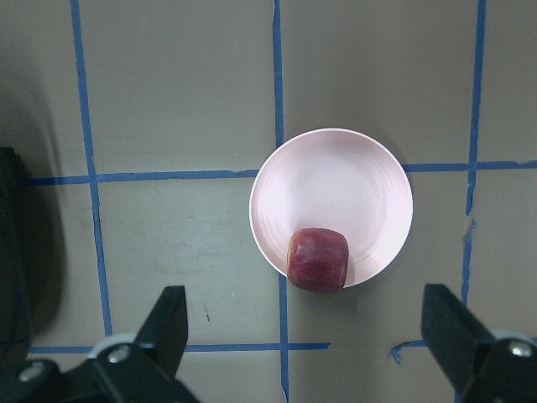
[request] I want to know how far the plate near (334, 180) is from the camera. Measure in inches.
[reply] 19.1 in
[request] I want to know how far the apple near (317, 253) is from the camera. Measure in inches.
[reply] 17.1 in
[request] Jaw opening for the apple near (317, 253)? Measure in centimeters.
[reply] 6.9 cm
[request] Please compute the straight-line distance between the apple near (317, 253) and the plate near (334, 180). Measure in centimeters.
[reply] 10.2 cm
